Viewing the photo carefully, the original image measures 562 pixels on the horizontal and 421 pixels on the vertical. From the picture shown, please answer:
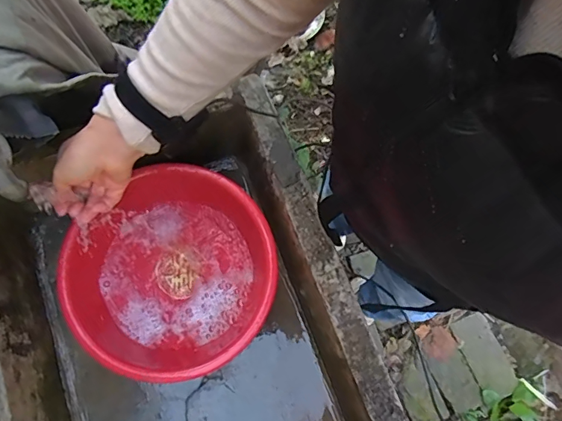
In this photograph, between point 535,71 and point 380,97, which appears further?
point 380,97

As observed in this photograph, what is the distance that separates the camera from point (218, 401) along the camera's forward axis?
0.760 meters

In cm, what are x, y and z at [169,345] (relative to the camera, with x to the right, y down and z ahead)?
(-19.8, 24.0, 75.7)

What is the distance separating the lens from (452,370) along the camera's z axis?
1.311 meters

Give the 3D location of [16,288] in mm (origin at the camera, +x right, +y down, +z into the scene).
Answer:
(-427, 127, 669)

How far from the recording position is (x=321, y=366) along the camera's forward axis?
78.3 centimetres

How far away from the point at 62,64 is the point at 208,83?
0.179 metres

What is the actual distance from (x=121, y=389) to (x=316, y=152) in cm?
91.3

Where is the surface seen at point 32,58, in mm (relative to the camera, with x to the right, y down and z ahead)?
(-239, -147, 401)

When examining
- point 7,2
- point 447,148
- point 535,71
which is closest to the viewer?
point 535,71

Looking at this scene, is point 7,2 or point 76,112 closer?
point 7,2

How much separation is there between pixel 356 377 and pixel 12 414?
17.79 inches

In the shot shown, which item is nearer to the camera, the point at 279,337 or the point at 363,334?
the point at 363,334

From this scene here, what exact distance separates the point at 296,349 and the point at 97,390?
35.9 cm

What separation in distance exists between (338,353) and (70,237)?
1.501 feet

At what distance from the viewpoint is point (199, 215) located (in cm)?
81.1

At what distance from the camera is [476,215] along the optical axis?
8.05 inches

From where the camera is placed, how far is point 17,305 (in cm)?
65.4

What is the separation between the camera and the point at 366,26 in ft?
0.754

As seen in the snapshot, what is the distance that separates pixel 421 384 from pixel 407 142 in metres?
1.246

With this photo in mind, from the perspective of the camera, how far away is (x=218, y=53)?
0.372 m

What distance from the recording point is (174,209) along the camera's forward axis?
0.805 meters

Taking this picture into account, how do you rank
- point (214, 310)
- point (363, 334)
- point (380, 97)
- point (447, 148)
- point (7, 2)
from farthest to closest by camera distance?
point (214, 310) → point (363, 334) → point (7, 2) → point (380, 97) → point (447, 148)
